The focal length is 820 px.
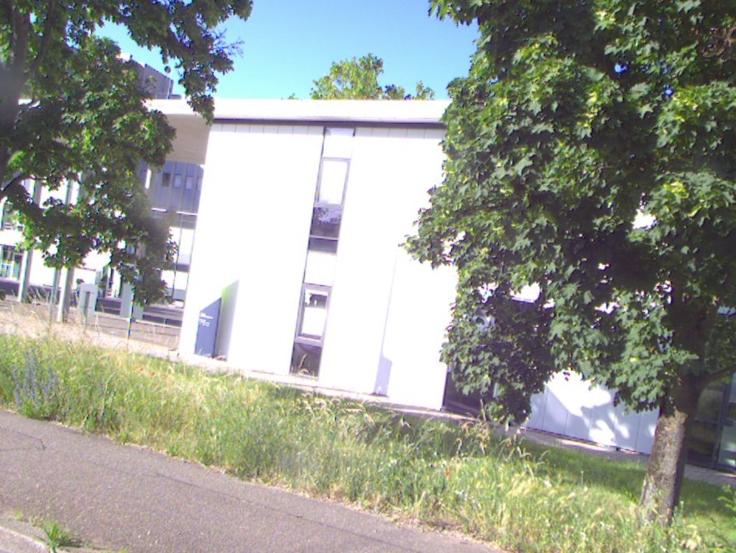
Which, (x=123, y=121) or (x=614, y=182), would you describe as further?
(x=123, y=121)

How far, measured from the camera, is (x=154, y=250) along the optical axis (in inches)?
623

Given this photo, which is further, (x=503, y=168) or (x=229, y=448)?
(x=229, y=448)

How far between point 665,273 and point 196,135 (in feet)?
86.7

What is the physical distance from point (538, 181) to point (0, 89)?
11816mm

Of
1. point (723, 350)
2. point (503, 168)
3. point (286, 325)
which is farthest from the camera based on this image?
point (286, 325)

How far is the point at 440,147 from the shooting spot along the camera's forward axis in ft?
21.6

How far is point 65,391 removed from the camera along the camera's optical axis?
9006 mm

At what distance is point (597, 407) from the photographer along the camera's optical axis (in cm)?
2075

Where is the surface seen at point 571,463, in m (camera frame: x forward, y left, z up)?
(16.29, -4.08, -3.61)

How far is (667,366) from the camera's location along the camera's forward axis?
8406 mm

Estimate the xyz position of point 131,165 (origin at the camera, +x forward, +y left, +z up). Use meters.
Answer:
(16.69, 4.74, 2.13)

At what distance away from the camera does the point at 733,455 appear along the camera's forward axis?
19982mm

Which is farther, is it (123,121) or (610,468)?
(610,468)

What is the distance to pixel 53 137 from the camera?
14.6m

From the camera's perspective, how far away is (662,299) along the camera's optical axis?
8.40 meters

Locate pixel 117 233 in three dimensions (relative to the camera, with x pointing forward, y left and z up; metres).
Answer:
(15.91, 4.81, 0.77)

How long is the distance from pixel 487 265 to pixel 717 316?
124 inches

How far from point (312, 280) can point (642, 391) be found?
57.2 feet

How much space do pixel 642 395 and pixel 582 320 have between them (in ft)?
6.95

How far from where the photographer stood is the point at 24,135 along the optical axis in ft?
48.1

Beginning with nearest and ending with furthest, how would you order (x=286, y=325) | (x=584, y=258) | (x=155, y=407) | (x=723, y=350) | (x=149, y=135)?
1. (x=584, y=258)
2. (x=155, y=407)
3. (x=723, y=350)
4. (x=149, y=135)
5. (x=286, y=325)

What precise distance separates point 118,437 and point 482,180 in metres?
4.55
